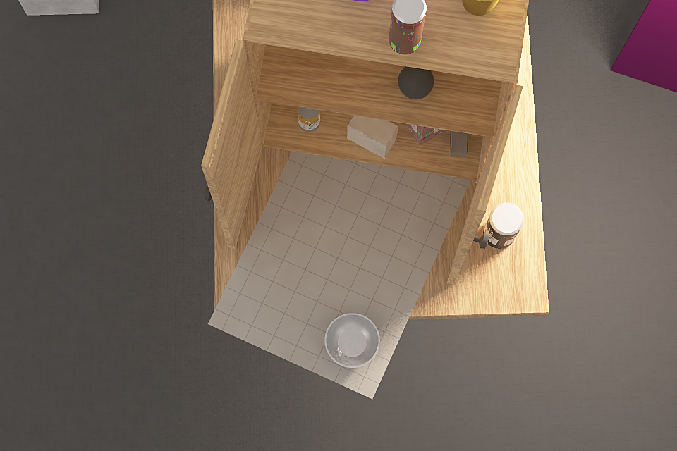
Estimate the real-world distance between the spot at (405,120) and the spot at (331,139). 0.32 meters.
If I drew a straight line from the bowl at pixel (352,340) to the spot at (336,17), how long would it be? 0.72 meters.
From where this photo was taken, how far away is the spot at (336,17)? 2.12 meters.
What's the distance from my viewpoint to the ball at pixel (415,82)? 2.32 meters.
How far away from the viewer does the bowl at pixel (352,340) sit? 2.55 meters.
